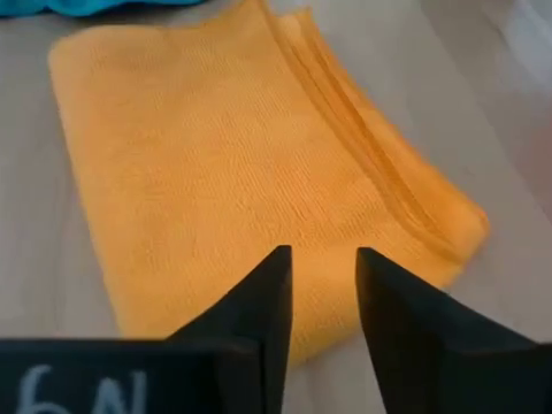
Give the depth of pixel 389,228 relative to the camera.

It's about 0.175 meters away.

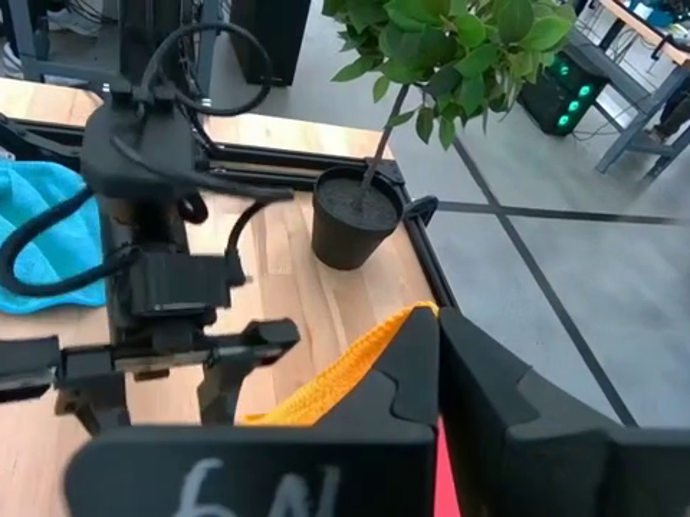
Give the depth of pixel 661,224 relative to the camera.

It's about 2.916 meters away.

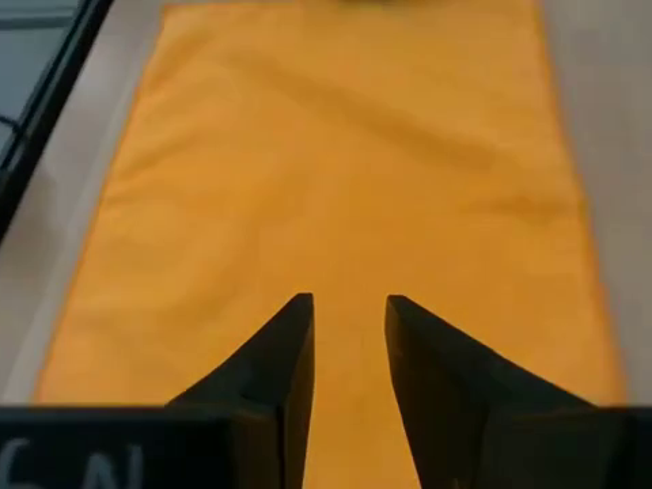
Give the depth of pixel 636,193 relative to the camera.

It's about 0.247 meters away.

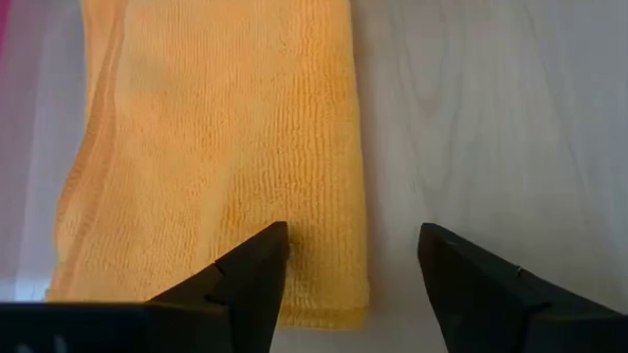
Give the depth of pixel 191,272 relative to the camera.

It's about 0.138 meters away.

